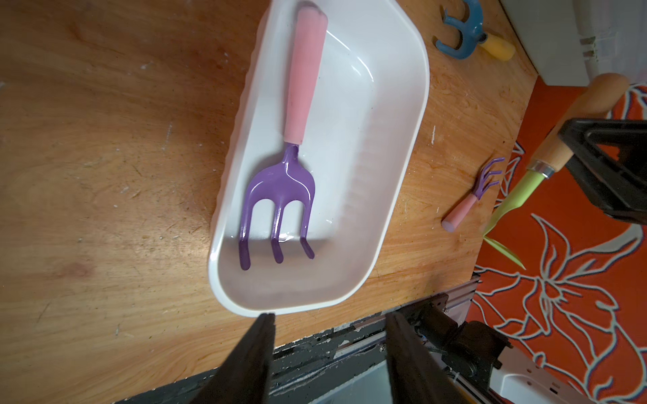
Reaching the storage box at (384, 147) means the fingers travel 6.3 cm to the right, 2.1 cm up and 17.7 cm forward.
